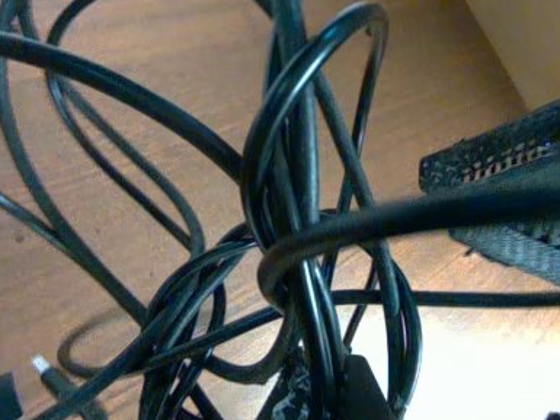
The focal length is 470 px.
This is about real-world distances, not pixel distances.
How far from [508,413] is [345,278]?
0.273 m

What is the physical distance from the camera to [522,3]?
0.754 metres

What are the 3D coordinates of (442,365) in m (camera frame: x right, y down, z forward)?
(0.184, 0.176, 0.514)

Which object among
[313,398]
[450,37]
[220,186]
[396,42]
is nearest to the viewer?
[313,398]

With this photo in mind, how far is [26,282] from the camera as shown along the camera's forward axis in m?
0.365

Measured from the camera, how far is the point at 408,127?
24.50 inches

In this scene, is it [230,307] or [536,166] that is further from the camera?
[230,307]

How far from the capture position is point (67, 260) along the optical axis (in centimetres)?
38.3

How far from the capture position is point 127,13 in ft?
1.582

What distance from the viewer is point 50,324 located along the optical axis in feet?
1.190

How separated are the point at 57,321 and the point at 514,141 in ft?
1.092

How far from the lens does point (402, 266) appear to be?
535mm

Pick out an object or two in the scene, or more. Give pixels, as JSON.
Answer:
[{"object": "strands", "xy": [293, 241]}]

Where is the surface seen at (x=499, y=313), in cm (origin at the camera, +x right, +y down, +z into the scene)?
(28.7, 13.5, 58.6)

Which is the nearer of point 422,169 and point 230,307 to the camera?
point 422,169

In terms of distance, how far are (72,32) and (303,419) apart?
465 mm

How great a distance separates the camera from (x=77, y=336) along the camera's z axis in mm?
368

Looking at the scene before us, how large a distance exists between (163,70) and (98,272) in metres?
0.211
